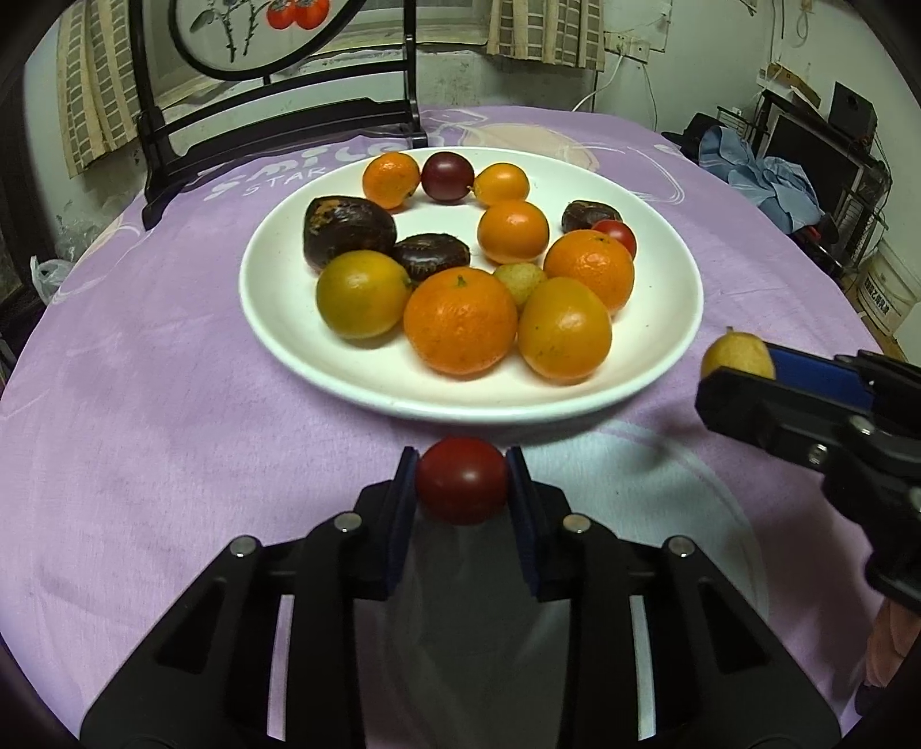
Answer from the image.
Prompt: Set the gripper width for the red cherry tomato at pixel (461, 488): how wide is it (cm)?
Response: 2.8 cm

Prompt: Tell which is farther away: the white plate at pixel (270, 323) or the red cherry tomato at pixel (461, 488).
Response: the white plate

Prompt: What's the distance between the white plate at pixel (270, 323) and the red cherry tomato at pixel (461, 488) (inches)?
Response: 3.9 in

